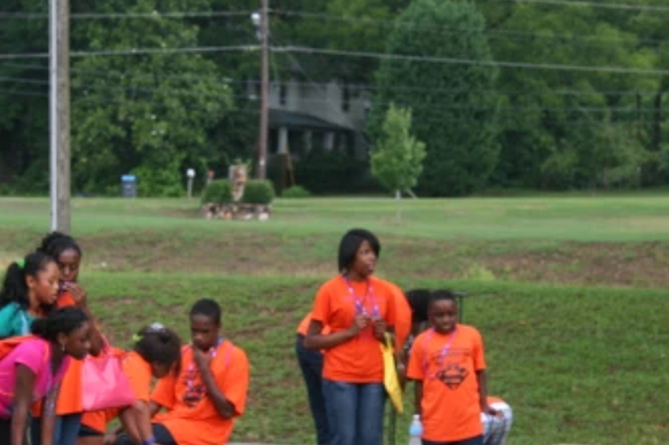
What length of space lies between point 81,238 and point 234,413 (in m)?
24.0

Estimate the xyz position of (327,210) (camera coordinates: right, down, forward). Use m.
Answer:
(-0.19, -0.32, 53.35)

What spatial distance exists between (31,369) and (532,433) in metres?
8.17

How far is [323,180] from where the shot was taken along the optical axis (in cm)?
7815

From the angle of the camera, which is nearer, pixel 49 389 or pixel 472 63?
pixel 49 389

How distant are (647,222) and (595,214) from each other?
2779mm

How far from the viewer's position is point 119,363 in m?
12.1

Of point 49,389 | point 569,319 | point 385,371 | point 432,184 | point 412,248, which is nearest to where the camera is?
point 49,389

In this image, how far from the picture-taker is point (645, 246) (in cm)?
3528

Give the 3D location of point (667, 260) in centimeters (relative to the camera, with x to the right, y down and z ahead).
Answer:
(573, 66, 3393)

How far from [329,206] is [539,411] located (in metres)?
37.2

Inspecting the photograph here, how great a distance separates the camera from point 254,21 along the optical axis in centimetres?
7660

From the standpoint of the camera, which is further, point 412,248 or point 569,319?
point 412,248

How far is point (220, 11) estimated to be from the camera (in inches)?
3142

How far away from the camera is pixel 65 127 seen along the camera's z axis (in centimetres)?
1893

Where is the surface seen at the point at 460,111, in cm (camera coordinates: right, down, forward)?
(483, -425, 7595)

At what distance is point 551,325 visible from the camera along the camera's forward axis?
22.0 m

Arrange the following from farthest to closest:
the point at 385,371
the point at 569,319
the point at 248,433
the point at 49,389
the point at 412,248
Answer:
the point at 412,248, the point at 569,319, the point at 248,433, the point at 385,371, the point at 49,389

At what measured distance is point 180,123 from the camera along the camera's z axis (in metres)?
74.5

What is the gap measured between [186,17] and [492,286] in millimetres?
55245

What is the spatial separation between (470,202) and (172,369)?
51.9 m

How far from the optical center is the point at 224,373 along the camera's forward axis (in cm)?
1250

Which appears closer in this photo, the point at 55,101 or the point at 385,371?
the point at 385,371
